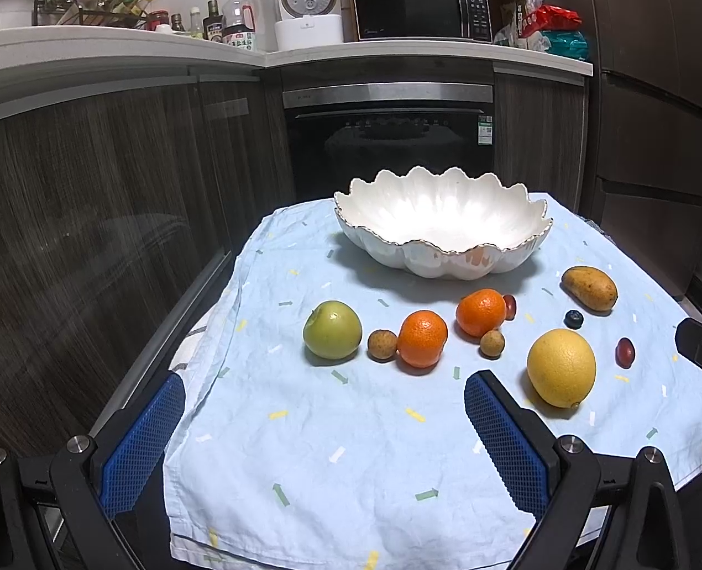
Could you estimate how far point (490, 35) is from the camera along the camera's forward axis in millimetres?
821

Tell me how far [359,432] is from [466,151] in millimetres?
875

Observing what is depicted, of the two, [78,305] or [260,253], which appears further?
[260,253]

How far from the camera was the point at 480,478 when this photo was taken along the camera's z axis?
17.9 centimetres

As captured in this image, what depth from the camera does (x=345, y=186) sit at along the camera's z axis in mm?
961

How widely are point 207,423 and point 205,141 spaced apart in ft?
1.571

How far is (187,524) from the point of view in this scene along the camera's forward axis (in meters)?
0.152

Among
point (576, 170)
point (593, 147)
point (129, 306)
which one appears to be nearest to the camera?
point (129, 306)

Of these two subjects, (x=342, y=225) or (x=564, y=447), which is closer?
(x=564, y=447)

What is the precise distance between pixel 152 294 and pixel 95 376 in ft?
0.475

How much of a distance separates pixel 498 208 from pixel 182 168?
1.591ft

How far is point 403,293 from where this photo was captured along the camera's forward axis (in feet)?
1.189

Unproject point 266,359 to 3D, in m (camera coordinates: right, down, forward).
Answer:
(-0.072, 0.065, 0.282)

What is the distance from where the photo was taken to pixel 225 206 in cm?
60.6

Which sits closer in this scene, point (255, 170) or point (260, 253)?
point (260, 253)

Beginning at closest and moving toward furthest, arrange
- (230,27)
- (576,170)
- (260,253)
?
(260,253)
(230,27)
(576,170)

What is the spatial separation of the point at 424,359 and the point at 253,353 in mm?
147

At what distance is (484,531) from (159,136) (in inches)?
21.11

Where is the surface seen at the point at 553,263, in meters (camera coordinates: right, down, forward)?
(0.268, -0.027, 0.392)

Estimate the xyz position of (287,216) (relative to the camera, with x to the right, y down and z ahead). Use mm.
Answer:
(-105, -115, 555)

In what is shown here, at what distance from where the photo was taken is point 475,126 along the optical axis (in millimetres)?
833

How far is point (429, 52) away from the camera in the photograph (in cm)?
70.8

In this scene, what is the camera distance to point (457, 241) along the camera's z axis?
0.444 m
